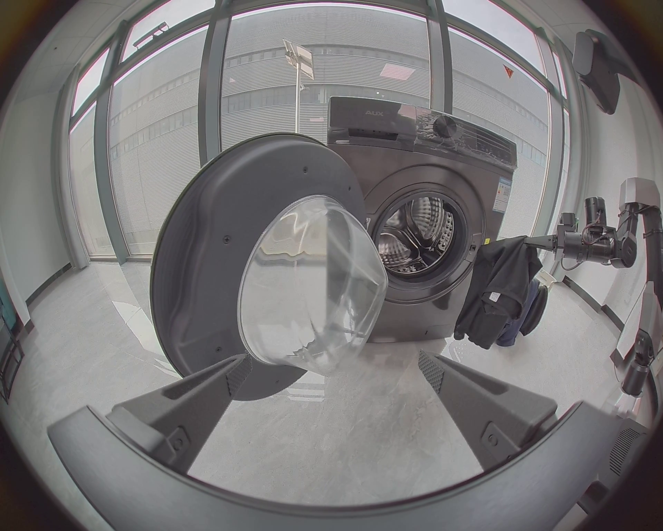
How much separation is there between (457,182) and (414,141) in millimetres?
172

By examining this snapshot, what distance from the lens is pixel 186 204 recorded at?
0.12 metres

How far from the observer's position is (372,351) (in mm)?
698

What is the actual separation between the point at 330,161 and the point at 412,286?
0.49m

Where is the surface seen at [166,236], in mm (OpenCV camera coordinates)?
(-137, -24, 115)

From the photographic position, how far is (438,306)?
0.61 metres

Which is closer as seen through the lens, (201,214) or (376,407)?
(201,214)

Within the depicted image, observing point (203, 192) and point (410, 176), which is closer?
point (203, 192)

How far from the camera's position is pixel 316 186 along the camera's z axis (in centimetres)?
23.6

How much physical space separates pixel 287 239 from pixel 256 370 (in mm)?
191

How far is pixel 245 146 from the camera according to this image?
0.488 ft

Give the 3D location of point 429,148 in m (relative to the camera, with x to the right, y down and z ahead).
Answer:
(0.248, -0.295, 0.367)

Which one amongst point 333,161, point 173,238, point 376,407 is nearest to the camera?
point 173,238

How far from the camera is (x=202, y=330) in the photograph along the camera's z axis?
5.77 inches

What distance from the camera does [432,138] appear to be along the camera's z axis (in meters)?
0.35

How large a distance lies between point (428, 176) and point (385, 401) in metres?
0.71

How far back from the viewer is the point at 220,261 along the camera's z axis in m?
0.15

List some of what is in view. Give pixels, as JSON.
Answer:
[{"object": "windows", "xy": [160, 138]}]
